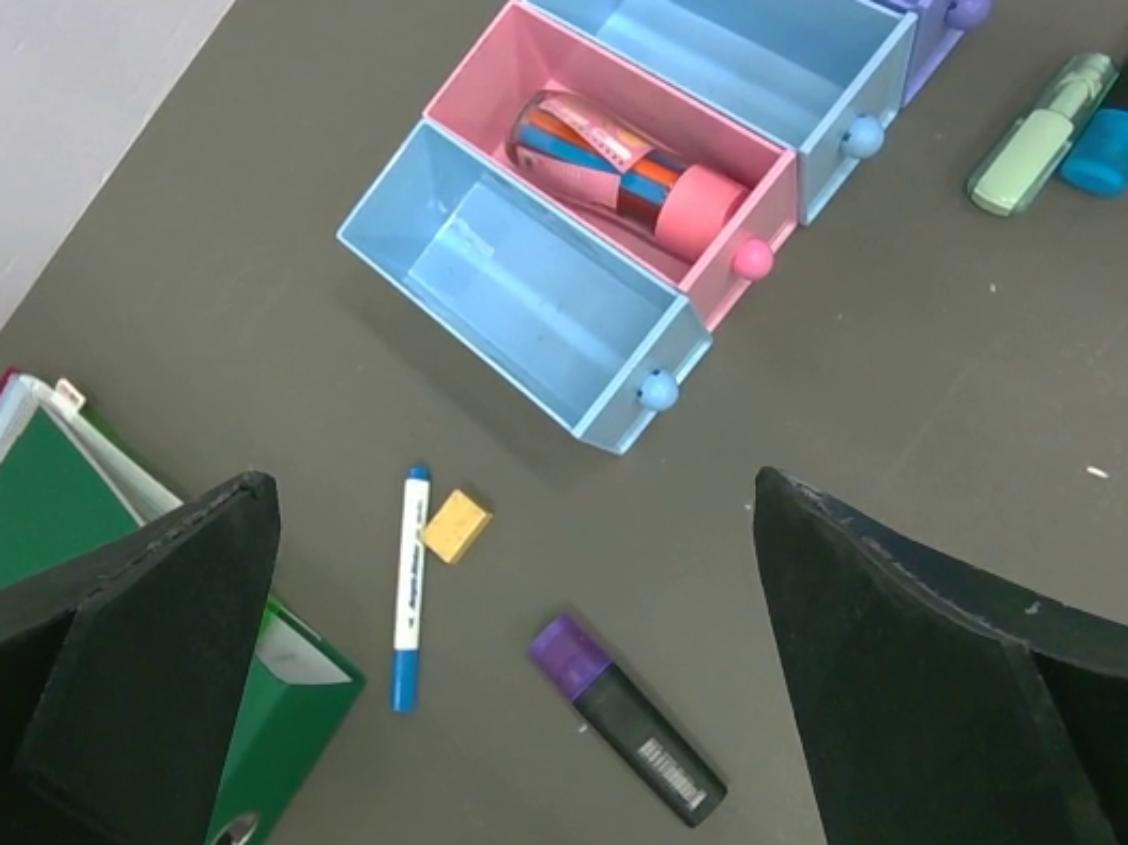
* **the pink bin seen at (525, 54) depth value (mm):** 443
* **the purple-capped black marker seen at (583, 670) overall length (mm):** 104
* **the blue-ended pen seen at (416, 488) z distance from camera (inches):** 17.3
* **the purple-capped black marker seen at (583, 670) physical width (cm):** 2.5
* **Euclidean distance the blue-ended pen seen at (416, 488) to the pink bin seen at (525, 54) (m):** 0.237
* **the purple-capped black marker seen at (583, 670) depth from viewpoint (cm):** 38.3
